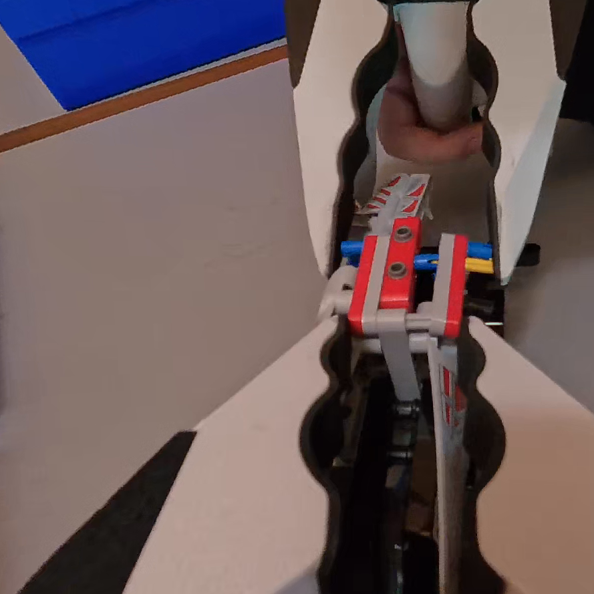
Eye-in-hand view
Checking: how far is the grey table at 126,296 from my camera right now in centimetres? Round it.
32

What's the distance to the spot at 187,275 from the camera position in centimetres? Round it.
32

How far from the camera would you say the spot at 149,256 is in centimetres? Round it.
33

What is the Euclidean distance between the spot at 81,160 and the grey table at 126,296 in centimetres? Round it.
14

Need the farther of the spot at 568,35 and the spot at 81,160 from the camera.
spot at 81,160

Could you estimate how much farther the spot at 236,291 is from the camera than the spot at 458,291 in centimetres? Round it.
16

